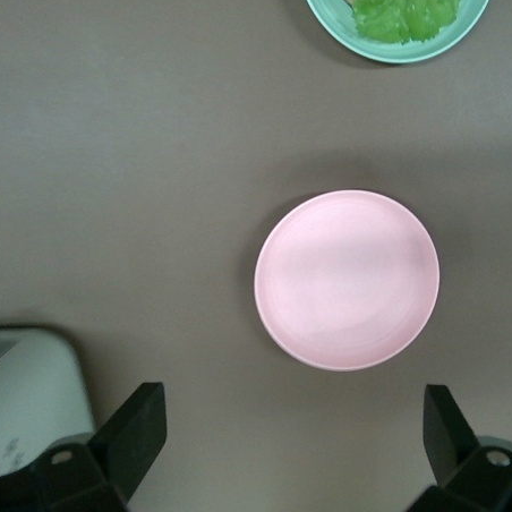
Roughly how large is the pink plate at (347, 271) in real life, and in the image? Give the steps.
Physical span ~ 19.7 cm
Edge pixels: (255, 280), (438, 280)
Span in pixels = 438 - 255 = 183 px
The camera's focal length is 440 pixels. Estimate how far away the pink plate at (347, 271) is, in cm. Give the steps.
Depth = focal length * physical span / span in pixels = 440 * 19.7 / 183 = 47.4 cm
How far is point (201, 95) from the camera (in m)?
0.425
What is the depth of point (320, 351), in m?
0.496
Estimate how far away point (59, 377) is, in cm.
42.7
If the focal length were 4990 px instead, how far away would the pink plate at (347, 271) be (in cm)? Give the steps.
Depth = focal length * physical span / span in pixels = 4990 * 19.7 / 183 = 537.2 cm
